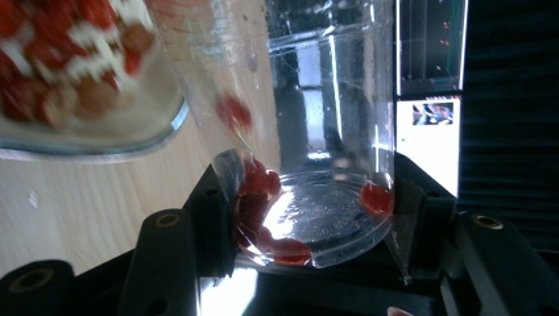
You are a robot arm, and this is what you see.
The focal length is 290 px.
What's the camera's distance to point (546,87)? Point (546,87) is at a depth of 2186mm.
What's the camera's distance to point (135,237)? Point (135,237) is at a depth of 258mm.
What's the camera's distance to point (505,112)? Point (505,112) is at a depth of 2288mm.
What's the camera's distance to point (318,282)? Point (318,282) is at a depth of 1342mm.
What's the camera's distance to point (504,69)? Point (504,69) is at a depth of 2218mm.
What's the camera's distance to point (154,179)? Point (154,179) is at a depth of 283mm.
